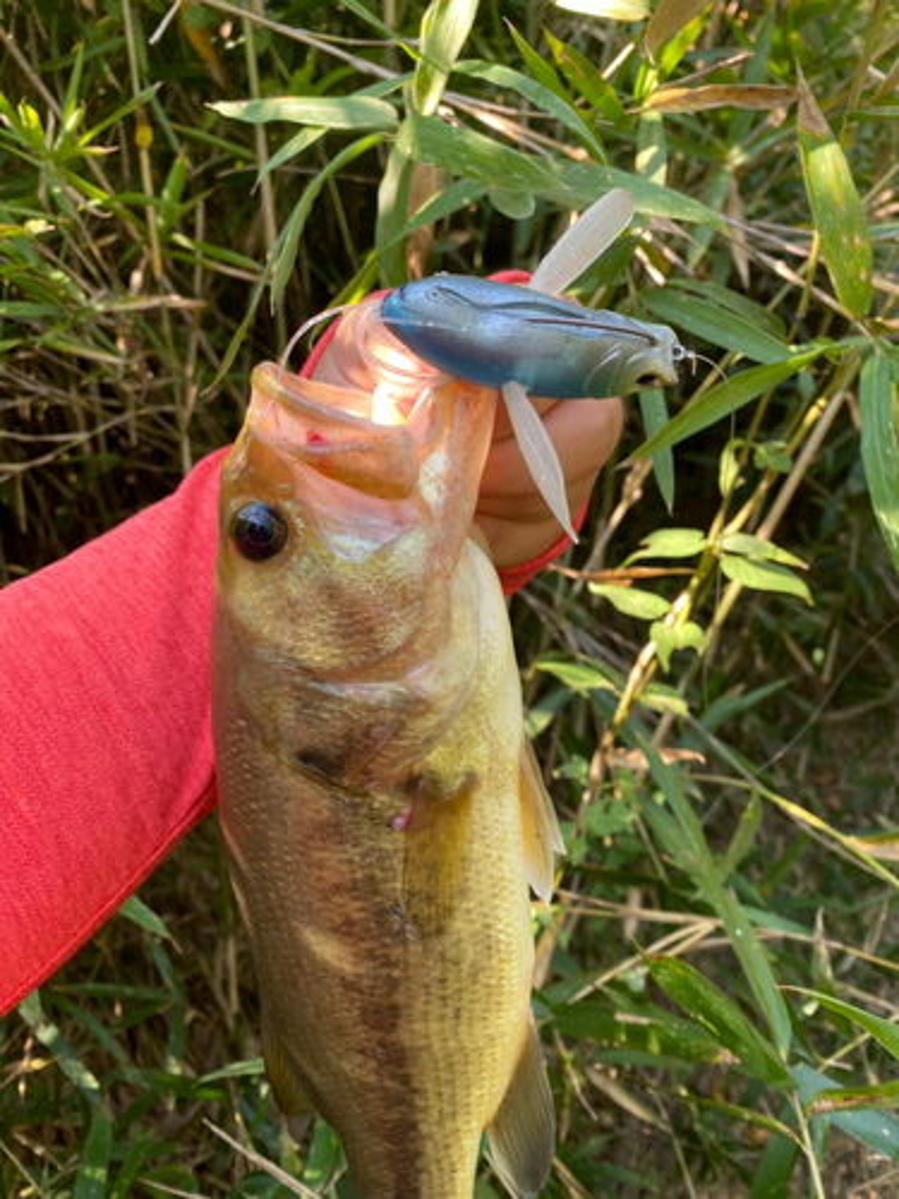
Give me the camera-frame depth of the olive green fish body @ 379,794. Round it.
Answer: About 46 cm.
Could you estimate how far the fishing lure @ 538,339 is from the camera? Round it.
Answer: Roughly 40 cm from the viewpoint.
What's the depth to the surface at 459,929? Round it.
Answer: The depth is 48 cm.
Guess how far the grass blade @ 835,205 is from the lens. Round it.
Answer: Around 48 cm.
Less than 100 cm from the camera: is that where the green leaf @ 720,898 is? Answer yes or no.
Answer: Yes
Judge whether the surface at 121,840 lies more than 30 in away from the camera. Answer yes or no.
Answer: No
